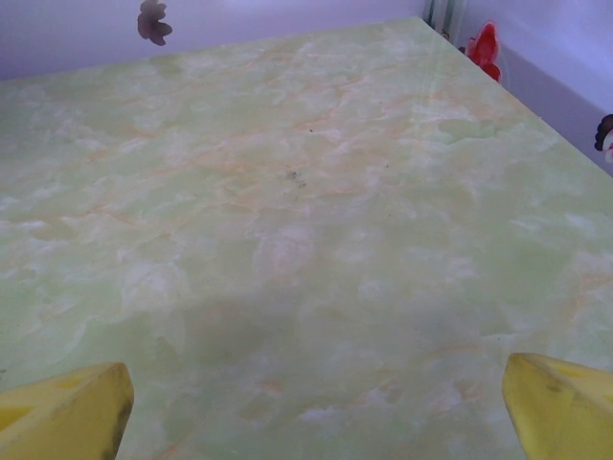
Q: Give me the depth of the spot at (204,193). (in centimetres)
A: The distance between the lens and the spot at (204,193) is 23.6 centimetres.
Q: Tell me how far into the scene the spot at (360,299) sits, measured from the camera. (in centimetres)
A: The camera's distance to the spot at (360,299) comes out to 18.1 centimetres.
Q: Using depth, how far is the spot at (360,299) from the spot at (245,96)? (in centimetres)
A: The real-world distance between the spot at (360,299) and the spot at (245,96) is approximately 21.2 centimetres.
